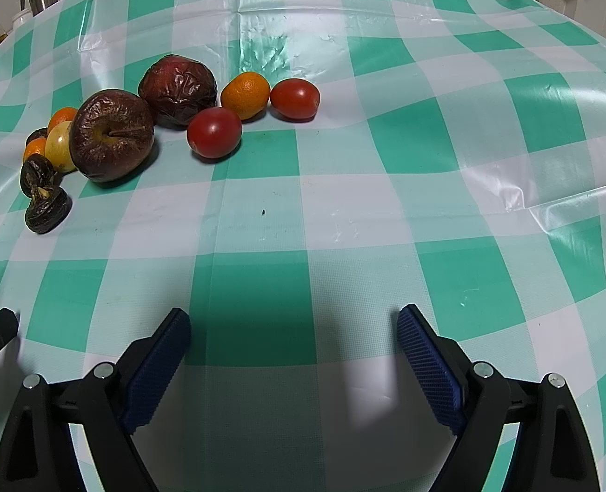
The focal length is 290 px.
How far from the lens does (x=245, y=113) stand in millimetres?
199

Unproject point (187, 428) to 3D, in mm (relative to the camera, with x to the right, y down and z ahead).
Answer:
(-46, 75, 92)

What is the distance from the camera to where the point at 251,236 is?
0.147 metres

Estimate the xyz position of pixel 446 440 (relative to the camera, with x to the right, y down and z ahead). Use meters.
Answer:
(0.061, 0.082, 0.088)

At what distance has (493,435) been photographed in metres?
0.044

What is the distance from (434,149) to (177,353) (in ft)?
0.647

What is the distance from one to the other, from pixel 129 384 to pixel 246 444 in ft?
0.177

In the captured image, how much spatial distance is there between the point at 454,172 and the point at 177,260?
7.25 inches

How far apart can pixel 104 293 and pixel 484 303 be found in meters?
0.200

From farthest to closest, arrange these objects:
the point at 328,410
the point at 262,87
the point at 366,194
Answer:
the point at 262,87 → the point at 366,194 → the point at 328,410

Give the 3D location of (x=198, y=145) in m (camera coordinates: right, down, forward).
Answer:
(-0.067, -0.065, 0.168)

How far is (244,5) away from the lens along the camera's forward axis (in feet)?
0.654

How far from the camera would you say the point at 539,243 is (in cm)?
14.4

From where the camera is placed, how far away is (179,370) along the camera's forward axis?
106mm

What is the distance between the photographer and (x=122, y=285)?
5.04 inches

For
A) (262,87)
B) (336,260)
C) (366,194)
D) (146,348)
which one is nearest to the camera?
(146,348)

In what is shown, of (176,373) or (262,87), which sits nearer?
(176,373)

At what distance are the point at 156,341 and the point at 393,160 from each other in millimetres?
175

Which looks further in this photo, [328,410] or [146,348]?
[328,410]

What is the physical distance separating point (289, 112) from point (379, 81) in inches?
3.12

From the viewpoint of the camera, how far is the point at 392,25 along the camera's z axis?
0.213 m

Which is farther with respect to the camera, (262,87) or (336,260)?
(262,87)

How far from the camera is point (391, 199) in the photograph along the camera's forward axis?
0.164 meters
